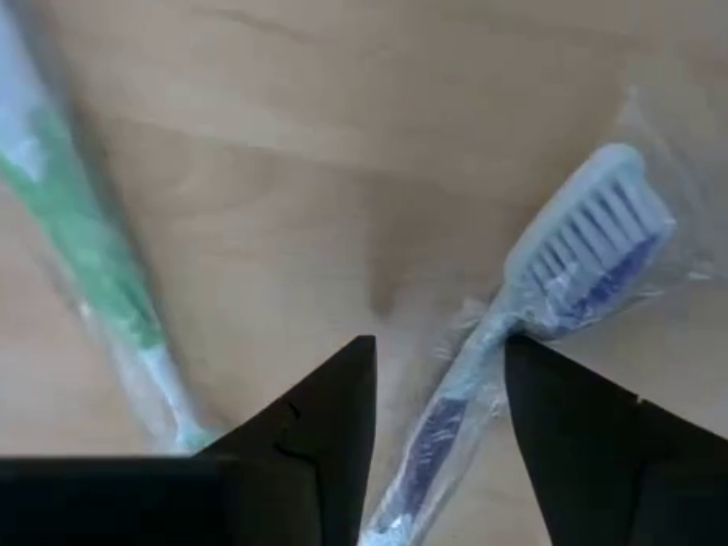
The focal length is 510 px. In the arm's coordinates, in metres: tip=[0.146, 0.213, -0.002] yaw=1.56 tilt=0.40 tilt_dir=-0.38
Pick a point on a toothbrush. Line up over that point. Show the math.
Toothbrush: pixel (596, 236)
Where the gripper would land: (442, 334)
Gap right in the image: about 0.027 m
Gap up in the image: about 0.029 m
Image right, in the arm's axes = (cos(yaw), sin(yaw)) = (cos(1.56), sin(1.56)) = (0.011, 1.000)
Image up, in the arm's axes = (-sin(yaw), cos(yaw)) = (-1.000, 0.011)
Move = gap right * image right + gap up * image up = 0.027 * (0.011, 1.000) + 0.029 * (-1.000, 0.011) = (-0.029, 0.027) m
Goal = tip + move = (0.146, 0.213) + (-0.029, 0.027) = (0.117, 0.240) m
Length of the move = sqrt((-0.029)^2 + 0.027^2) = 0.040 m
Lined up to begin with (within 0.02 m)? 0.040 >= 0.02, so no
